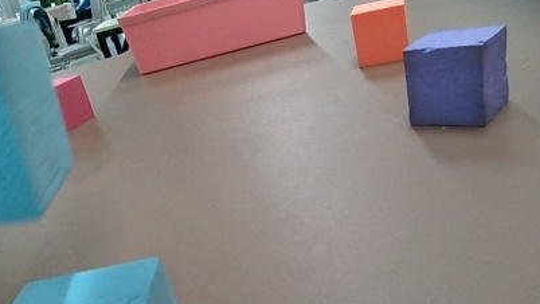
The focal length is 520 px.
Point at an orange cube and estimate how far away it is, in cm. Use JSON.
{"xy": [380, 27], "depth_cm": 60.3}
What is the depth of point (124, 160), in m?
0.53
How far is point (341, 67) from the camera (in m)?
0.65
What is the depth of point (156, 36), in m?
0.90
